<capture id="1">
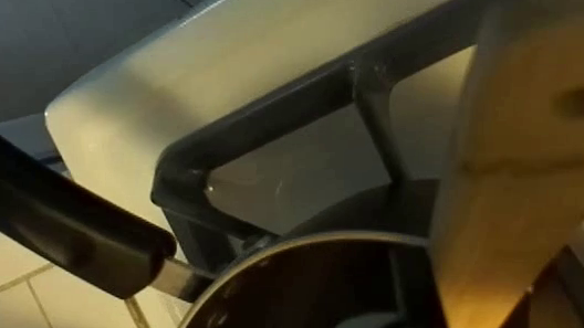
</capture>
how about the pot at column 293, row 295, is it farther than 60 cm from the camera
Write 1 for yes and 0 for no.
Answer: 0
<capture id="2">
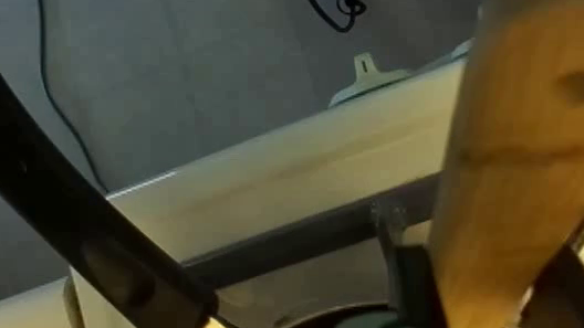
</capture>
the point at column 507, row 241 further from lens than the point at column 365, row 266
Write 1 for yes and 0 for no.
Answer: 0
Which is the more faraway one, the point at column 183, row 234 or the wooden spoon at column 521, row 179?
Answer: the point at column 183, row 234
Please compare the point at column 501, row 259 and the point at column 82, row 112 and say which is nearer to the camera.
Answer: the point at column 501, row 259
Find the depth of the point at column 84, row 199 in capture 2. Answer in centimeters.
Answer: 29.6 cm
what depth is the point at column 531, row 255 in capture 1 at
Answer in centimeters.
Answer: 14.4 cm
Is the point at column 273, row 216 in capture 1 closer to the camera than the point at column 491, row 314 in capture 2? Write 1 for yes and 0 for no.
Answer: 0
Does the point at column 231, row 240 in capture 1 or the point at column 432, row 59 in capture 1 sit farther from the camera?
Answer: the point at column 231, row 240 in capture 1
